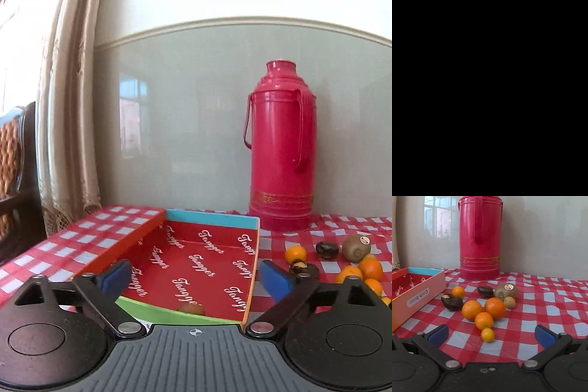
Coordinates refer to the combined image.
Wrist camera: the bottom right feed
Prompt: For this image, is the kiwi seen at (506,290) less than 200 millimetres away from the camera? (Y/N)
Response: N.

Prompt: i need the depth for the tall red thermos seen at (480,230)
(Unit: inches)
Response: 13.9 inches.

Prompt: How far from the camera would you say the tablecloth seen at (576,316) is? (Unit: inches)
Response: 10.0 inches.

